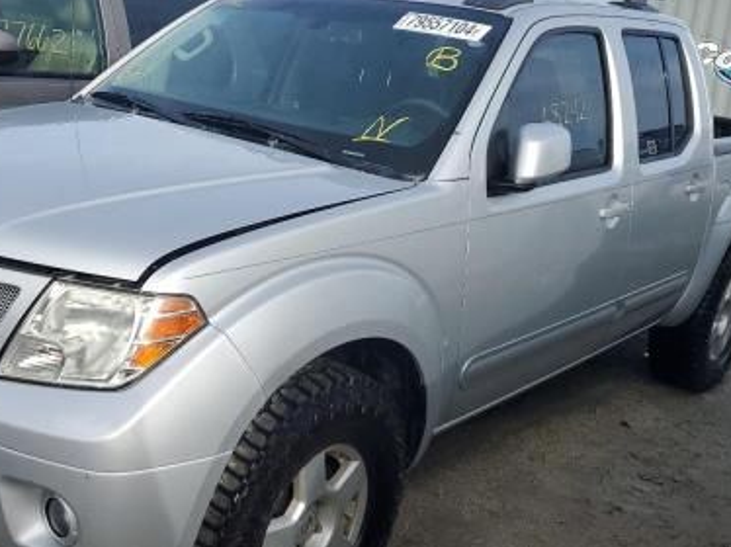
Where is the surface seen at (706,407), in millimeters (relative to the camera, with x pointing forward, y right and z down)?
(5244, 1677, 661)

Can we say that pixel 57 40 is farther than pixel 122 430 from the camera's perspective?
Yes

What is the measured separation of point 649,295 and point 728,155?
937 mm

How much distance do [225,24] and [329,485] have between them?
1.94 m

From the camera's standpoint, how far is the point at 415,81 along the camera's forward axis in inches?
130

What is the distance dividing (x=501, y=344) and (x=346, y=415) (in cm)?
97

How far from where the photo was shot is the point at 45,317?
2.17 metres

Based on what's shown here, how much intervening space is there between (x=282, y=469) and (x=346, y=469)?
36 centimetres

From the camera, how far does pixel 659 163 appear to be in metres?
4.26

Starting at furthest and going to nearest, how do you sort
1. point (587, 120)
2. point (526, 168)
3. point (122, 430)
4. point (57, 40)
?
point (57, 40) > point (587, 120) > point (526, 168) > point (122, 430)

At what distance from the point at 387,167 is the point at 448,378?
66 cm

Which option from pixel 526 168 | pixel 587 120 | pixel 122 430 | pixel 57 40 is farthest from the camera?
pixel 57 40

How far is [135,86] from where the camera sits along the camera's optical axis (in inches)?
144

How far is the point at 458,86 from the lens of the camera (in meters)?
3.24

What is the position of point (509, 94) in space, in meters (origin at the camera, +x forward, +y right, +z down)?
(3.32, 0.45, -0.57)

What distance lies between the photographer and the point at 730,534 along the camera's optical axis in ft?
12.8

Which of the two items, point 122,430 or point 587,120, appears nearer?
point 122,430

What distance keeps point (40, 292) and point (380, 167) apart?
118cm

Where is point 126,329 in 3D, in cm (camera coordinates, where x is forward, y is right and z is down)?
(217, -51, 12)

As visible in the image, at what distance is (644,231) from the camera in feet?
13.5

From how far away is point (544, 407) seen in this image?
4879mm

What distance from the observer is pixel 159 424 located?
2106 millimetres

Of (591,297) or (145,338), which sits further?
(591,297)
